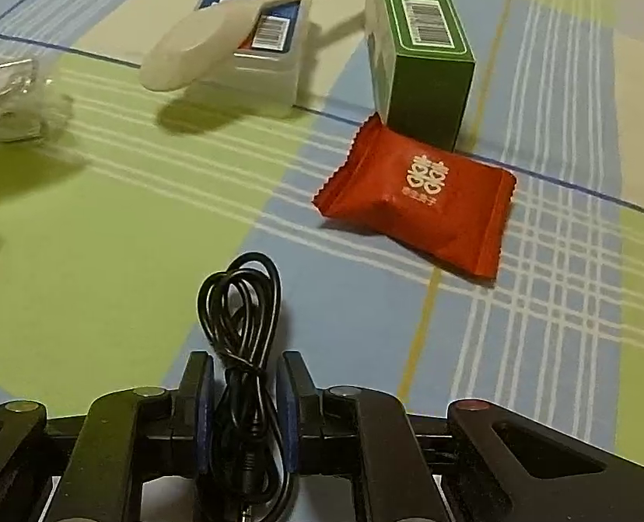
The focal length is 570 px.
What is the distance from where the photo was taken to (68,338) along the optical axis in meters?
0.18

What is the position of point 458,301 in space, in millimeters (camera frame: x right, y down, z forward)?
(48, 14, 203)

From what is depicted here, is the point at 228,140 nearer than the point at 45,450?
No

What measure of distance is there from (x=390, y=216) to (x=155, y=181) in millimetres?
95

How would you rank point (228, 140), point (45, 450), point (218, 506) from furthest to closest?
1. point (228, 140)
2. point (218, 506)
3. point (45, 450)

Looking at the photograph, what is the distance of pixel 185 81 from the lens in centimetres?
22.9

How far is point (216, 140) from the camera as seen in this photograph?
0.24 m

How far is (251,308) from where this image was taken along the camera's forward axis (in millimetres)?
151

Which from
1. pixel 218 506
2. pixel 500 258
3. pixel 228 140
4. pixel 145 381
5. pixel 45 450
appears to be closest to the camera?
pixel 45 450

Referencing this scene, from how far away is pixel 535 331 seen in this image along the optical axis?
7.75 inches

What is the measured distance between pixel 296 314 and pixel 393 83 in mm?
92

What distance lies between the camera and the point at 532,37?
0.32m

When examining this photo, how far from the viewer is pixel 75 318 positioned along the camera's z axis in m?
0.18

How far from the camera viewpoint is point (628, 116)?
281 millimetres

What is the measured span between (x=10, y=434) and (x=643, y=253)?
0.24m

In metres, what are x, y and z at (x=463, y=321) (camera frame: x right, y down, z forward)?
(0.049, 0.021, 0.198)

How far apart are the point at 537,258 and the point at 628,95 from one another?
0.495 feet

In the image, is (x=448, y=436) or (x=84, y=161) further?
(x=84, y=161)

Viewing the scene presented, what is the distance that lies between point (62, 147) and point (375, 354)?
161 mm

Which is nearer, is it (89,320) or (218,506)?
(218,506)

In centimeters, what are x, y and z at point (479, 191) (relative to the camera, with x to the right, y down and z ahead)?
(5.9, -2.5, 21.2)

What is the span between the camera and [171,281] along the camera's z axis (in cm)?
19.8

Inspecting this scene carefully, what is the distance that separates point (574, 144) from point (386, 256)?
12.3 centimetres
